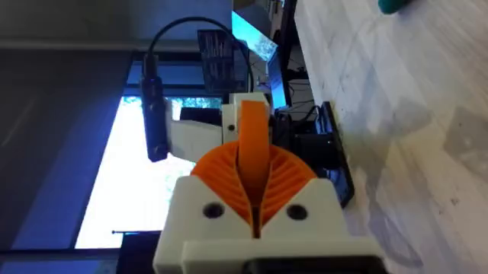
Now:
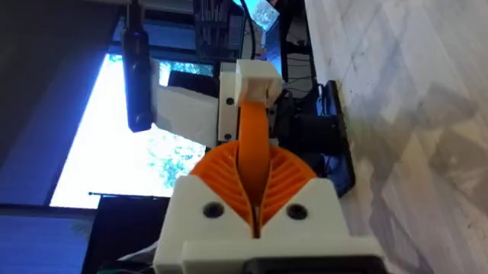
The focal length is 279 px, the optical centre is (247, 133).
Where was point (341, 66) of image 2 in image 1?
[333, 88]
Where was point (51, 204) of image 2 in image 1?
[76, 246]
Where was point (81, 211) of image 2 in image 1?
[106, 251]
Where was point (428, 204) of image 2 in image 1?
[410, 200]
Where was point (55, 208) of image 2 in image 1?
[80, 251]
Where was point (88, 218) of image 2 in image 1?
[112, 258]
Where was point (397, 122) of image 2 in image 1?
[380, 131]
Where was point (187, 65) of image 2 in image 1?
[197, 100]
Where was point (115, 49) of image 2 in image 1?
[129, 91]
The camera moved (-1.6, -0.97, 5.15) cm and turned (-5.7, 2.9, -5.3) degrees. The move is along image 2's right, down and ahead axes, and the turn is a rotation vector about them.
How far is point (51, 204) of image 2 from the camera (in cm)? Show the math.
Same point in image 1: (76, 246)
Lens distortion: small
Corrected for the turn = (76, 246) rotated by (5.7, -2.9, 5.3) degrees = (53, 201)
Parallax in y = 201 - 204 = -3 px, too small to triangulate
Depth ≈ 216.8 cm
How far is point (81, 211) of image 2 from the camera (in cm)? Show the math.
Same point in image 1: (106, 251)
Lens distortion: small
Corrected for the turn = (106, 251) rotated by (5.7, -2.9, 5.3) degrees = (84, 208)
Parallax in x = 84 - 81 = 3 px, too small to triangulate
Depth ≈ 217.7 cm
